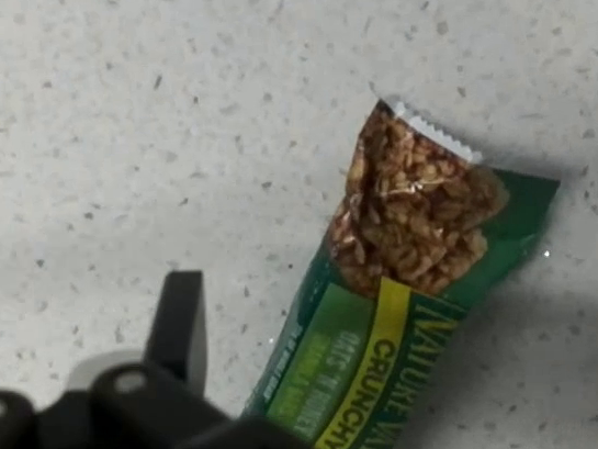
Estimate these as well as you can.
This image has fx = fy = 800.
Q: Depth reading at the point at (464, 128)?
A: I'd estimate 20.4cm.
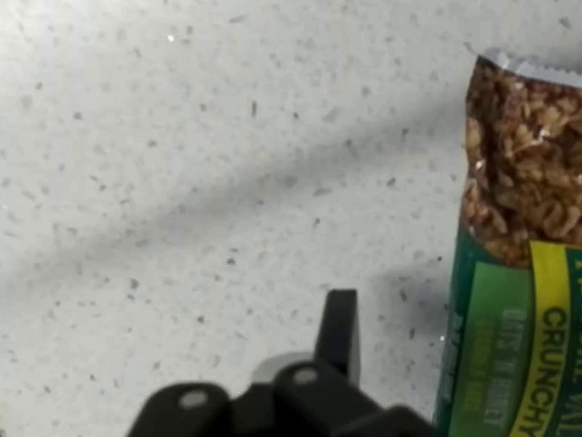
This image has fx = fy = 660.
Q: Depth reading at the point at (98, 154)?
A: I'd estimate 18.9cm.
